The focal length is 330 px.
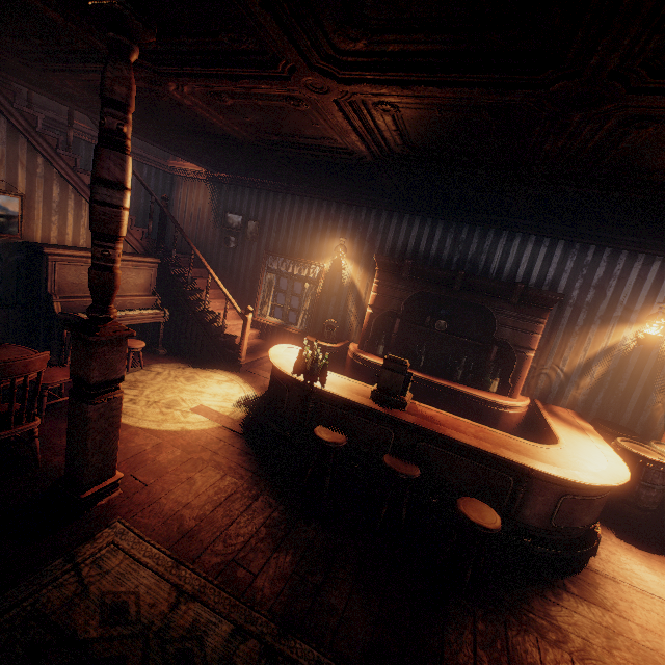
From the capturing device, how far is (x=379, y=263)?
6320 mm

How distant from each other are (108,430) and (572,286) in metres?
6.80

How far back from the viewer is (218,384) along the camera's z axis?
595 centimetres

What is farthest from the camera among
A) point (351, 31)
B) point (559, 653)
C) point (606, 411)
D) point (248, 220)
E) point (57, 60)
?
point (248, 220)

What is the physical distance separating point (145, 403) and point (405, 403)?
12.1ft

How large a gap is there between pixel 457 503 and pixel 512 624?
39.0 inches

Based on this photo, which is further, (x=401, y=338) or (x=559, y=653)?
(x=401, y=338)

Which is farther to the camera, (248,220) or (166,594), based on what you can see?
(248,220)

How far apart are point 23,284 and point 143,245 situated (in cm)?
215

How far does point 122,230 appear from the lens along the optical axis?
259cm

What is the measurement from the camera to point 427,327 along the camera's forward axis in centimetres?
620

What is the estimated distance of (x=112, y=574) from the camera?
247 cm

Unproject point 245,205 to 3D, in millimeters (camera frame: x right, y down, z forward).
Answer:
(-2029, -2977, 7777)

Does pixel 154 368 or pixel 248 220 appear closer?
pixel 154 368

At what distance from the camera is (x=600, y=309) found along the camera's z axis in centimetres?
552

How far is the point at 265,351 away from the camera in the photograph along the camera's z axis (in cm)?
775

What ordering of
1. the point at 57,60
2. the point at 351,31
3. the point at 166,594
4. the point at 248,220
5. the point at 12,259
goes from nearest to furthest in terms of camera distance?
the point at 351,31, the point at 166,594, the point at 57,60, the point at 12,259, the point at 248,220

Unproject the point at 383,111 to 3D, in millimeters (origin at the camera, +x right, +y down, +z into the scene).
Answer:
(453, -1943, 2926)

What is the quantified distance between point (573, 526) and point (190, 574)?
394 centimetres

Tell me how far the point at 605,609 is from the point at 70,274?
791cm

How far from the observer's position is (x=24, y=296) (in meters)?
5.27

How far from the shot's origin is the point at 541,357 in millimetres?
5914

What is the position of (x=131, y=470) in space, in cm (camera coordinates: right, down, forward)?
(-215, 147, 355)
